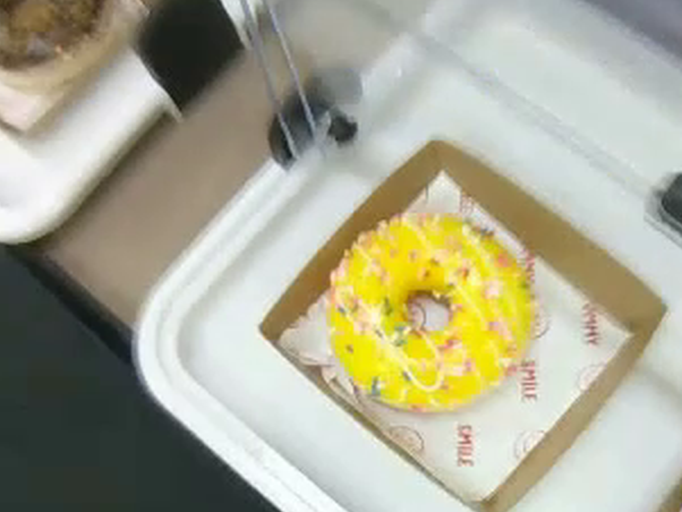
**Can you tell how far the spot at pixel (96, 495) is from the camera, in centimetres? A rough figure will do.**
roughly 40 centimetres

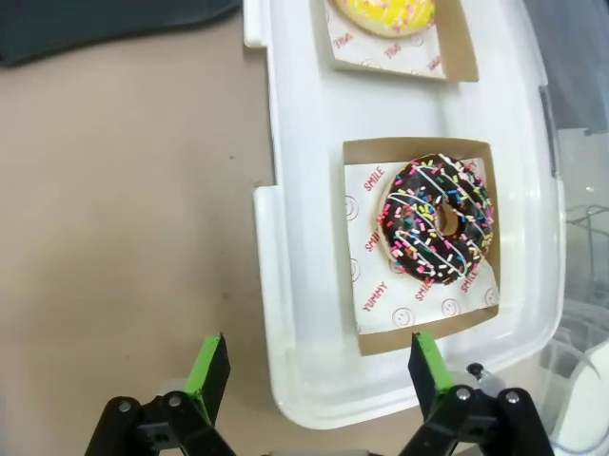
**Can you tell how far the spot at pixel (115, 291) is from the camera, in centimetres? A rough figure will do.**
roughly 22 centimetres

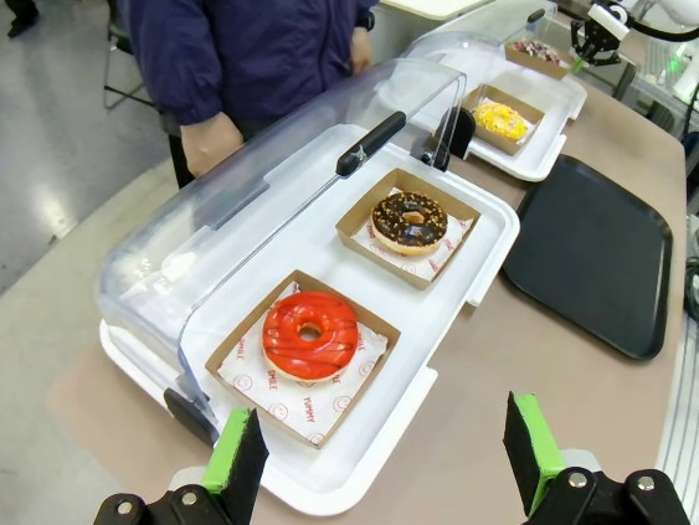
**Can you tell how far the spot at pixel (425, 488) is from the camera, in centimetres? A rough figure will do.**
roughly 38 centimetres

